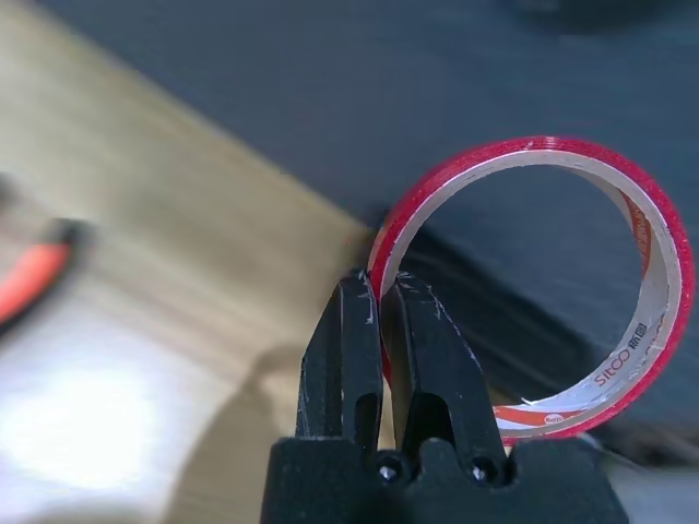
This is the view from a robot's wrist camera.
**What distance separates the surface at (75, 173) from the camera?**
~21.3 cm

**What distance separates the surface at (268, 224) from the camera?**
~25.7 cm

**What distance separates the surface at (609, 121) from the camera?**
~20.2 cm

**What distance separates the surface at (493, 103) from the camera?**
~21.0 cm

